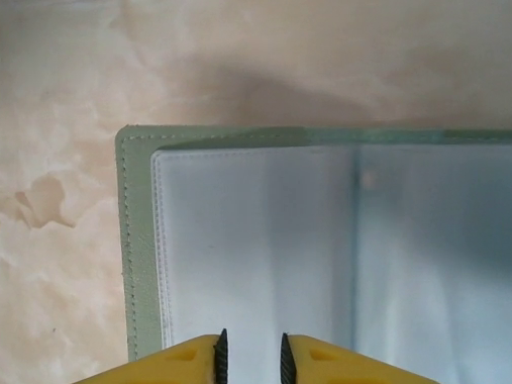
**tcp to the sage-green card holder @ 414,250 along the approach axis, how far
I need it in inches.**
That'd be 1.2 in.

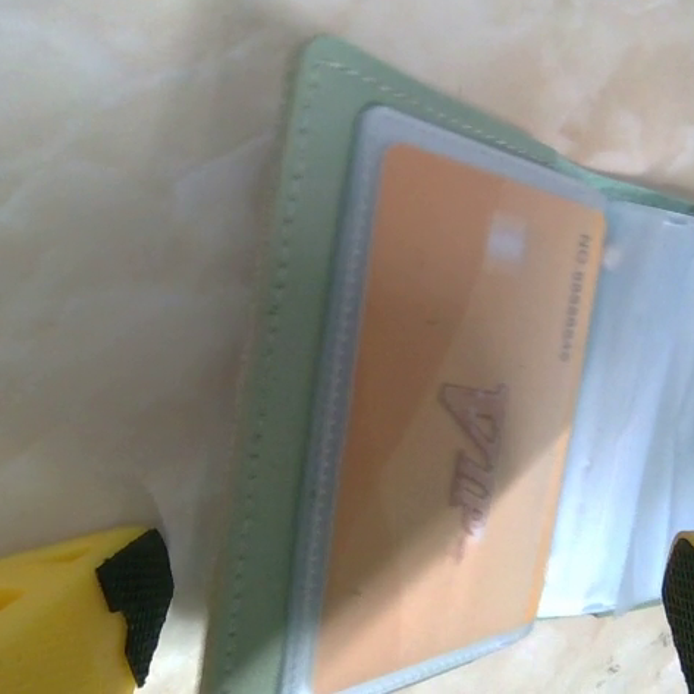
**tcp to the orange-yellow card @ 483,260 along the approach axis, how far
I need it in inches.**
That'd be 0.9 in.

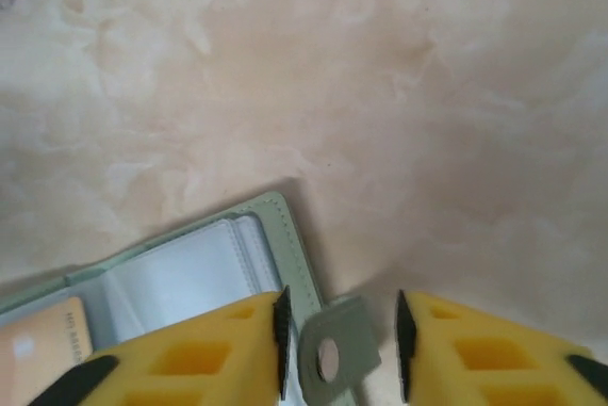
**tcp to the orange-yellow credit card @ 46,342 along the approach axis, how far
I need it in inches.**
That'd be 1.6 in.

